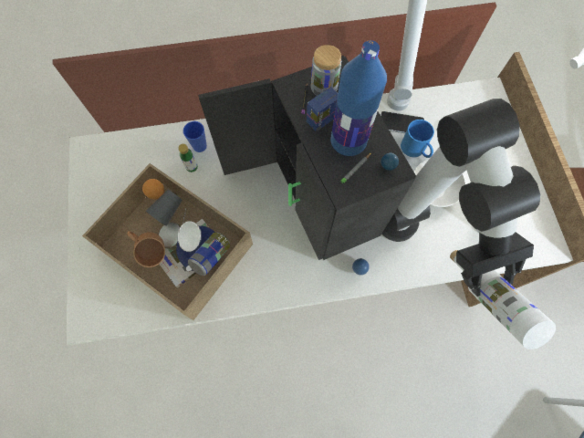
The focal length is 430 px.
**Find the depth of point (178, 288).**
Approximately 1.36 m.

**What distance is the can located at (170, 234) from the camera at?**
Approximately 1.35 m.

**Camera-to-bottle located at (513, 310) range?**
Approximately 0.91 m.

